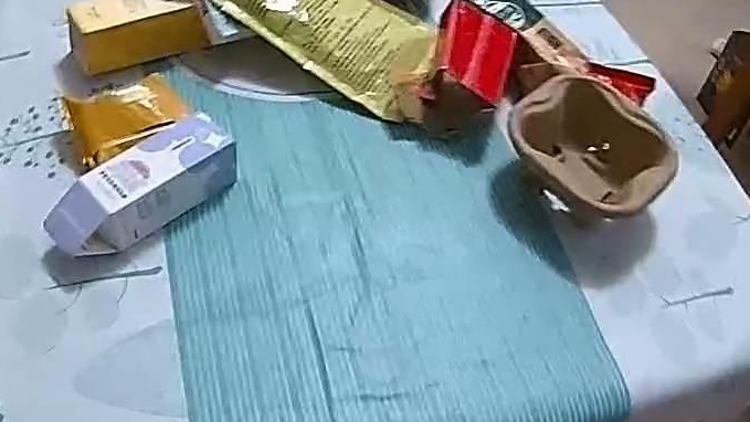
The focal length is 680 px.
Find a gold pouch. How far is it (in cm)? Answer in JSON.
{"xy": [122, 114], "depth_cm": 39.2}
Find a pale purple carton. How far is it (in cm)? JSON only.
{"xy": [144, 193], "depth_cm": 35.1}
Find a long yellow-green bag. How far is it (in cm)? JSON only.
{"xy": [333, 28], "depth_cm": 43.8}
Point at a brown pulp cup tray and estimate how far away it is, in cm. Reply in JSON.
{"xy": [595, 154], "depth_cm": 40.7}
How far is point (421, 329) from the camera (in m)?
0.35
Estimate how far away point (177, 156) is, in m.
0.36
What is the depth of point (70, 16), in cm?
43.0
